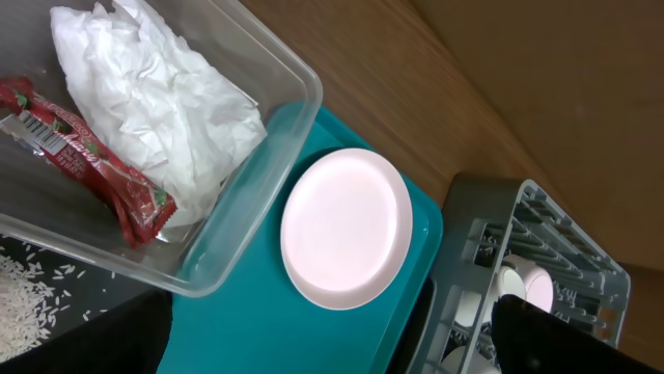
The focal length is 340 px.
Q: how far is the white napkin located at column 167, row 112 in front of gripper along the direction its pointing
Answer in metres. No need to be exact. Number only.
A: 0.20
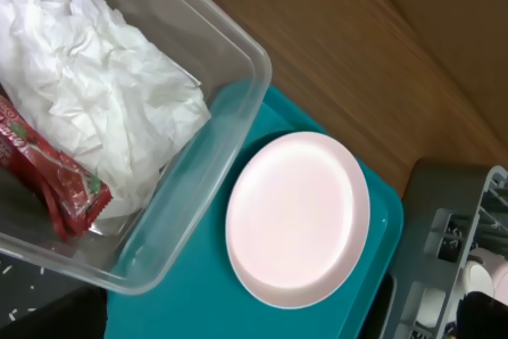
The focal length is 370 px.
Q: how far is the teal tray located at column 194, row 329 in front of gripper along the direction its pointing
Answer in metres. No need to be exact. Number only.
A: 0.18
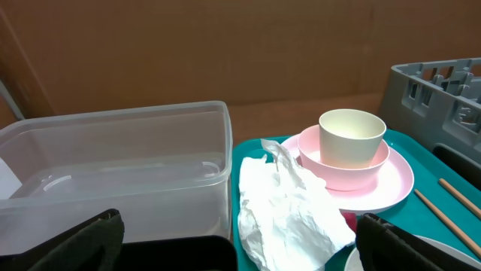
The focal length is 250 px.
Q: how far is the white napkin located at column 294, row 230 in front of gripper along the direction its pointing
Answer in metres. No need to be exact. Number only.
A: 0.10
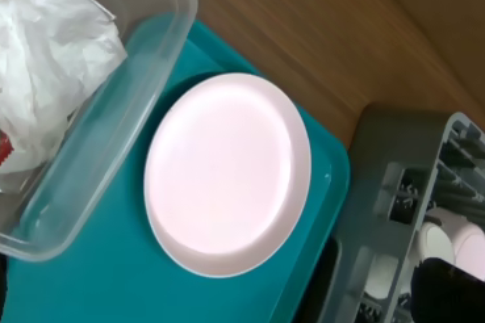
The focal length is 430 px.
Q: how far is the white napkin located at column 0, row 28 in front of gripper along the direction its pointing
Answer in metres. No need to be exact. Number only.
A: 0.20
